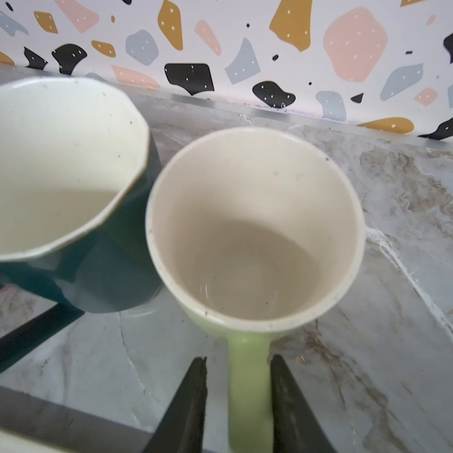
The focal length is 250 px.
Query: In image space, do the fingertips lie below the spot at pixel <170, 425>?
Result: No.
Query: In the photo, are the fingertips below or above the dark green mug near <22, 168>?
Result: Below.
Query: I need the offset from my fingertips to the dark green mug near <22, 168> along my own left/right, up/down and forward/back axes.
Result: 9.9 centimetres to the left; 5.6 centimetres up; 5.6 centimetres forward.
